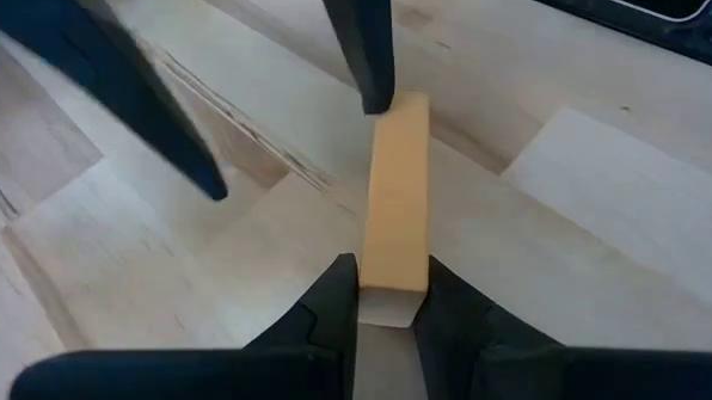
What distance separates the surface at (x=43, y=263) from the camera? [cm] 12.4
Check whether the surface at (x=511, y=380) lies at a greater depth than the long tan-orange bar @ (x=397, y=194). no
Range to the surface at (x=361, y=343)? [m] 0.104
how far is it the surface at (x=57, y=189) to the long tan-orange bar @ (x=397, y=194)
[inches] 5.1
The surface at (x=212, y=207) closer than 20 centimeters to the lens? yes
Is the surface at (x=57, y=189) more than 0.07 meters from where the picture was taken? yes
